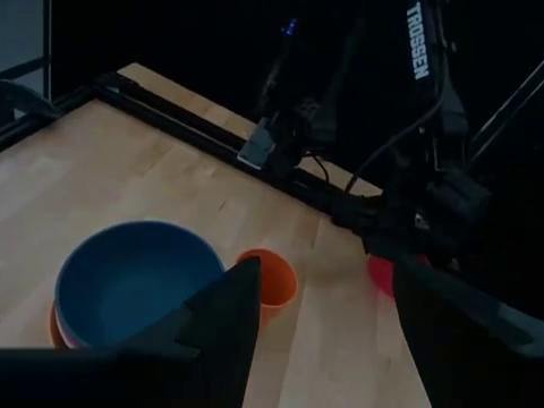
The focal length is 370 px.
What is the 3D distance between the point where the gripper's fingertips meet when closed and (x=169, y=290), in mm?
335

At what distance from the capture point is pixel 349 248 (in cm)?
66.1

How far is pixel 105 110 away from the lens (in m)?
0.67

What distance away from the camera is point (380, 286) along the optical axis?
0.62m

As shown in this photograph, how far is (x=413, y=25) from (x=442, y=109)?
12.0 cm

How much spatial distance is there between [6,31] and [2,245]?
242.5cm

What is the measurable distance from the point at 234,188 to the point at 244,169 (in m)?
0.06

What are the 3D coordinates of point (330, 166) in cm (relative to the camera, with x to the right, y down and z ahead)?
(13.5, -8.7, 84.1)

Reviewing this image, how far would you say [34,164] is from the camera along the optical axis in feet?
1.73

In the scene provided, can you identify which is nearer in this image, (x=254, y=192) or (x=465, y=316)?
(x=465, y=316)

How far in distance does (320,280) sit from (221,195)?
0.712 ft

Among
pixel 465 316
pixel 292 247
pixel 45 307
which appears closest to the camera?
pixel 465 316

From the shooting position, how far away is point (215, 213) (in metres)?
0.60

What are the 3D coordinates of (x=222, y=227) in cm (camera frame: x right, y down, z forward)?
(-7.6, 3.6, 58.1)

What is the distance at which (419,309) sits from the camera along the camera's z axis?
85 mm

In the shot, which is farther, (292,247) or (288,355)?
(292,247)

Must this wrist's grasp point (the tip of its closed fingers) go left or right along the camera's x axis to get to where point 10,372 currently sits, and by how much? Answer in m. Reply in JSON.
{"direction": "left", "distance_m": 0.041}

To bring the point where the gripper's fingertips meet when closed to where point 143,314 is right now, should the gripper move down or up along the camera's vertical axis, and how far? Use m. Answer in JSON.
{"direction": "down", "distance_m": 0.095}

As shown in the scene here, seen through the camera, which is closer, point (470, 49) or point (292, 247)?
point (292, 247)

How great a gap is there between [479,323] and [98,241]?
0.37 metres

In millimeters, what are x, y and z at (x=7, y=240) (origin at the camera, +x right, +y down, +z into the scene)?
(-306, 43, 438)

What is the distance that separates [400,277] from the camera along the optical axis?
0.326 feet

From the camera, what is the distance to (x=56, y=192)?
0.51 metres

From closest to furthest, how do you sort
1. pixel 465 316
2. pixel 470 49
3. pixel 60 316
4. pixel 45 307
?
pixel 465 316, pixel 60 316, pixel 45 307, pixel 470 49

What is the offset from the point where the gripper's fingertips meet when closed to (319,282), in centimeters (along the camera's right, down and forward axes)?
(5.9, 10.4, 46.7)

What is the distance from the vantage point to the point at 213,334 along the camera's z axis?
62 millimetres

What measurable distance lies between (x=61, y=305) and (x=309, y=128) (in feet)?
1.43
